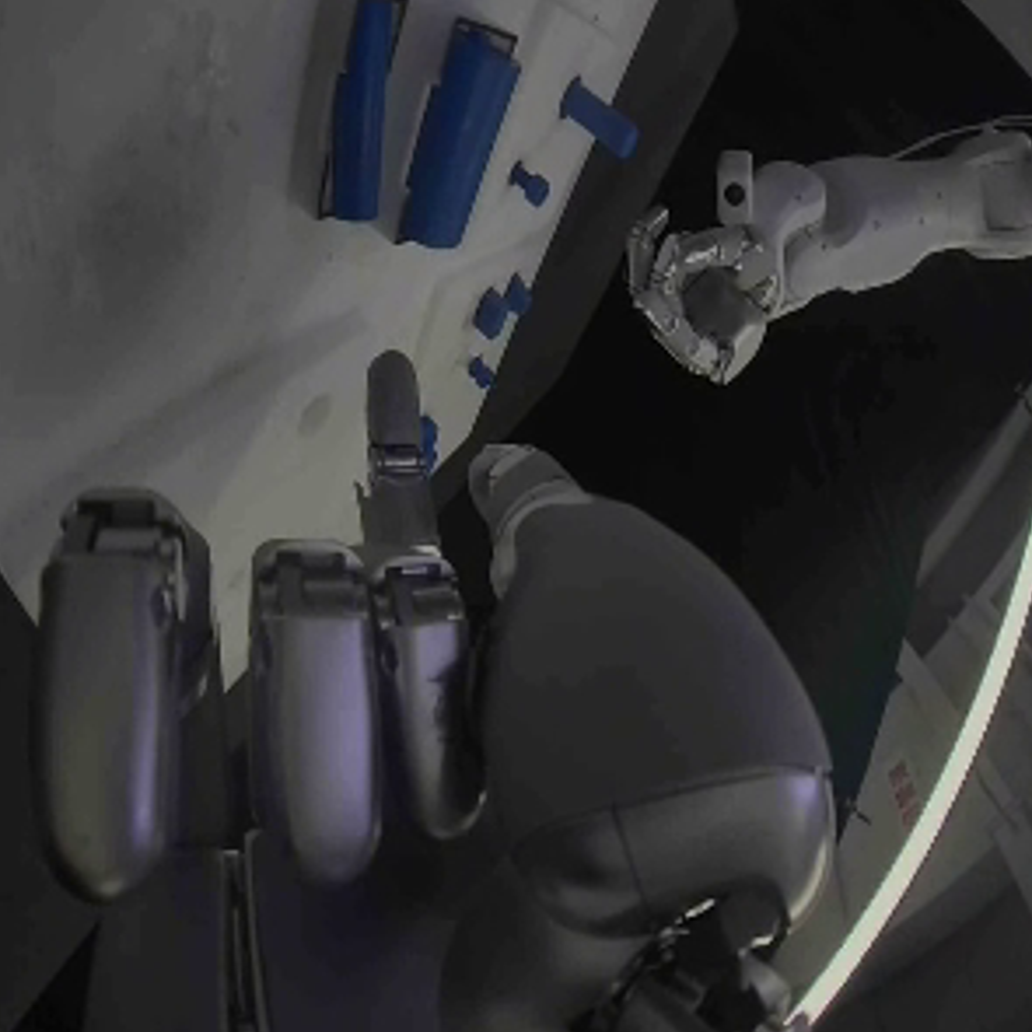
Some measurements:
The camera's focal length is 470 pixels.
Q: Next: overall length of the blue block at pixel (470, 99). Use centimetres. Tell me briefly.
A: Best guess, 6.3 cm.
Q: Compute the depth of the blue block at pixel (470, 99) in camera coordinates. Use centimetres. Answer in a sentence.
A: The depth is 13.0 cm.
